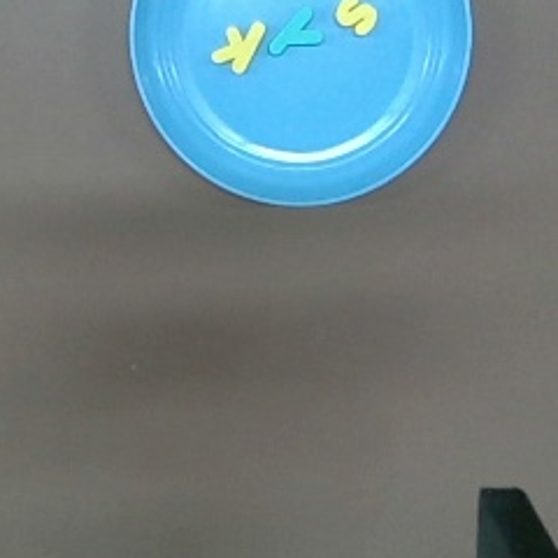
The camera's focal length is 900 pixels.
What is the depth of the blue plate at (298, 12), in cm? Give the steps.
Physical span ≈ 19.7 cm
Edge pixels: (131, 34), (470, 34)
Apparent span = 470 - 131 = 339 px
Depth = focal length · physical span / apparent span = 900 · 19.7 / 339 = 52.3 cm
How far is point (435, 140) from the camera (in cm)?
55.8
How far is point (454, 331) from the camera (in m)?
0.581
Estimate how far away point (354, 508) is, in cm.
60.1
